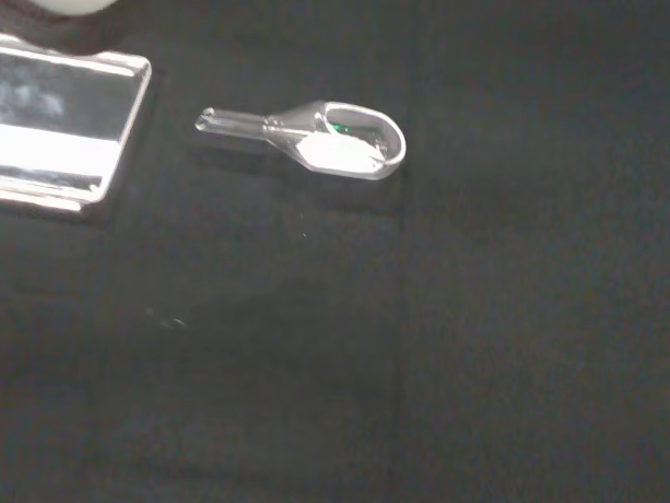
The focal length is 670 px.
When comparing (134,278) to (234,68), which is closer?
(134,278)

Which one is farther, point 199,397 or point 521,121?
point 521,121

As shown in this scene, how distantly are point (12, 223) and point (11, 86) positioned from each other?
0.278 feet

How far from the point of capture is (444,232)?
33.6 cm

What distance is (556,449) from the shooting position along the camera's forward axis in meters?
0.285

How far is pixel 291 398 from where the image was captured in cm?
28.3

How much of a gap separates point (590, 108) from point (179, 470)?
30.0 centimetres

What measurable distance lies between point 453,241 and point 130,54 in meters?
0.207

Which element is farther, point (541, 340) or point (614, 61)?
point (614, 61)

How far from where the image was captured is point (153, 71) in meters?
0.371

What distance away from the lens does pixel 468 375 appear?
0.976ft

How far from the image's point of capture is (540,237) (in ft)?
1.121

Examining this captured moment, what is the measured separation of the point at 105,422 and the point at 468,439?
0.490 ft

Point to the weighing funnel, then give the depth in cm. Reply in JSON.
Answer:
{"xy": [330, 139], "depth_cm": 34.9}

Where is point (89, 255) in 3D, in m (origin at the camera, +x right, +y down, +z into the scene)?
(-0.113, 0.002, 0.308)

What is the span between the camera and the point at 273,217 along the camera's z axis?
330mm

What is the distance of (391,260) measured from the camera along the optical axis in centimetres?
32.4

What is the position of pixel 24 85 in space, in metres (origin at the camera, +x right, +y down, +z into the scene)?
(-0.162, -0.087, 0.352)
